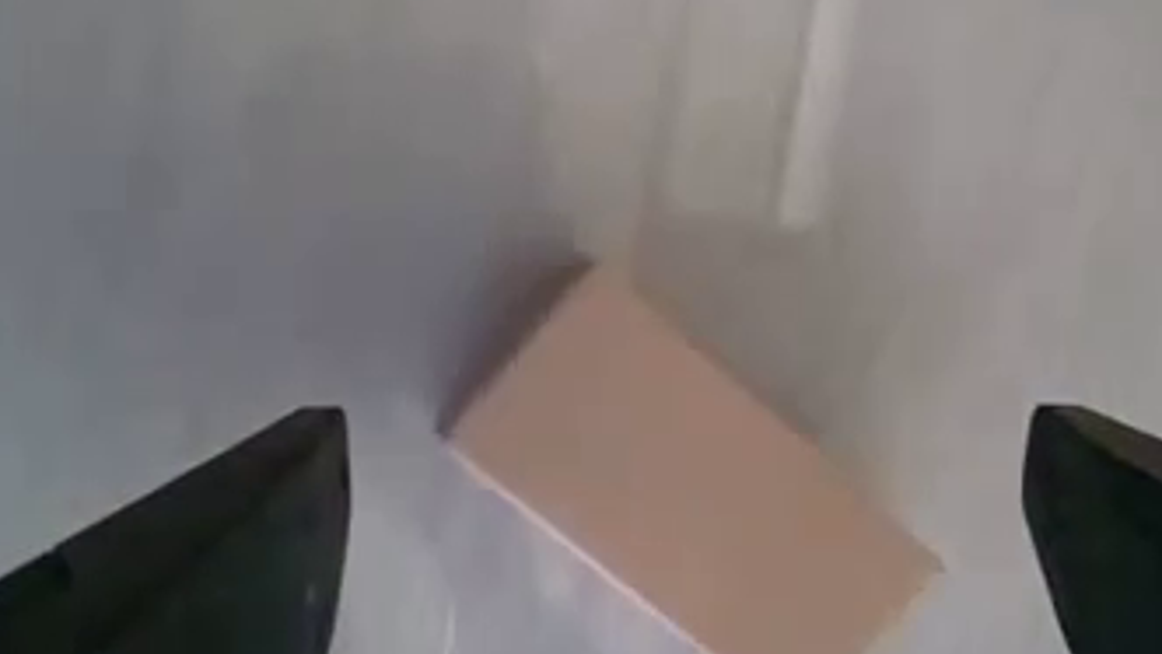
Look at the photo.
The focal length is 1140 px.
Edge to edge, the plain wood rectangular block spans 1.2 inches.
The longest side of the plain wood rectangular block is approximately 2.4 inches.
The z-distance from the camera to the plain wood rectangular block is 5.6 inches.
